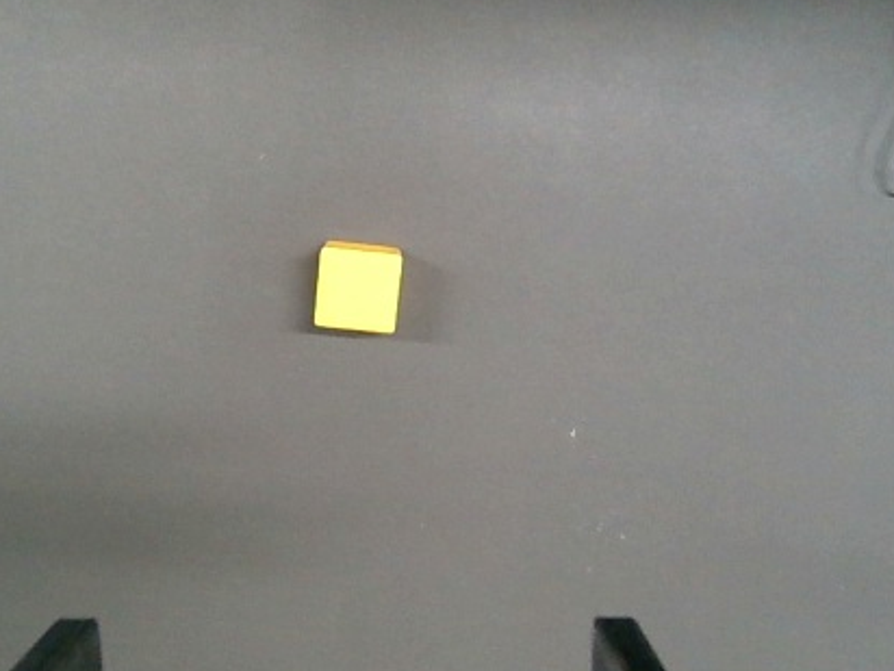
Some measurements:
The real width of the small yellow block is roughly 0.05 meters.
The camera sees the small yellow block at a depth of 0.52 meters.
